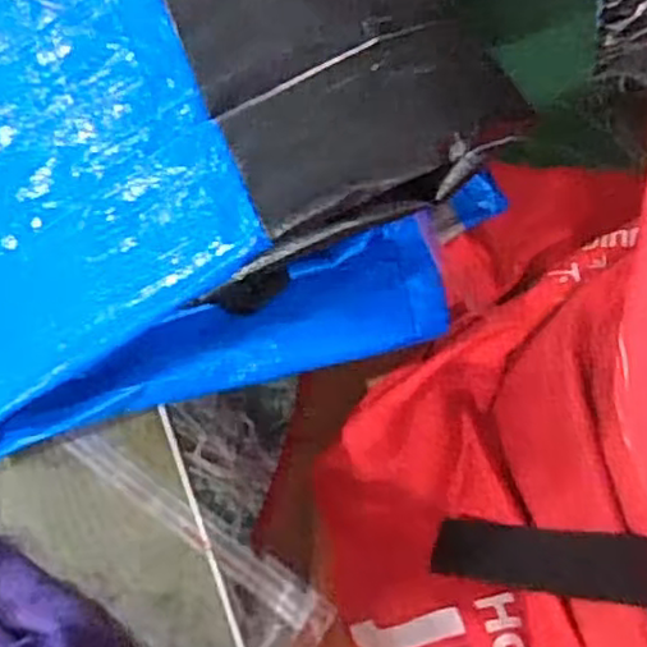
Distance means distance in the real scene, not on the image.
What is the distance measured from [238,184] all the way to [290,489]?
10.47 inches

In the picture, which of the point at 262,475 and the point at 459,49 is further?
the point at 262,475

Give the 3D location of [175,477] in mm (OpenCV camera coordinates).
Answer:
(-72, 73, 429)

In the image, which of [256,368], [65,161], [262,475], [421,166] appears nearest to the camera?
[421,166]

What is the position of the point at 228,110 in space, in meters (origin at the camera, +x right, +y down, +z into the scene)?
(-0.039, -0.086, 0.336)

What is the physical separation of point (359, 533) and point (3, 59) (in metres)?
0.32

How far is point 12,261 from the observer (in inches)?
14.73

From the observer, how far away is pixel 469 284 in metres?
0.50

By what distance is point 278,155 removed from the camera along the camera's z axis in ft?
1.09

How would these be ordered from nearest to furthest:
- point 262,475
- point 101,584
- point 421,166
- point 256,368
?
point 421,166, point 256,368, point 101,584, point 262,475

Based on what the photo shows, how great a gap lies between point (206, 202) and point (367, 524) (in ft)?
0.82

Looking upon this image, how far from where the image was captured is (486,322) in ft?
1.60

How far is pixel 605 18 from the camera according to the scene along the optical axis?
967mm

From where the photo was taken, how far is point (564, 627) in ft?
1.50

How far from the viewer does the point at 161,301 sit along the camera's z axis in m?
0.35

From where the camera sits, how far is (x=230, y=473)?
0.87 metres

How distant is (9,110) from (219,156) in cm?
11.3

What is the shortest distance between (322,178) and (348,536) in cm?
25.3

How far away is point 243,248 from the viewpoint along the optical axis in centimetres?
33.1

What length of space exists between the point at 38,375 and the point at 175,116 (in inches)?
4.83

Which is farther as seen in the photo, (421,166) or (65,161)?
(65,161)

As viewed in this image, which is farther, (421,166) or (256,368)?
(256,368)

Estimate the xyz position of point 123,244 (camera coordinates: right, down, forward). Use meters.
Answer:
(-0.084, -0.034, 0.355)
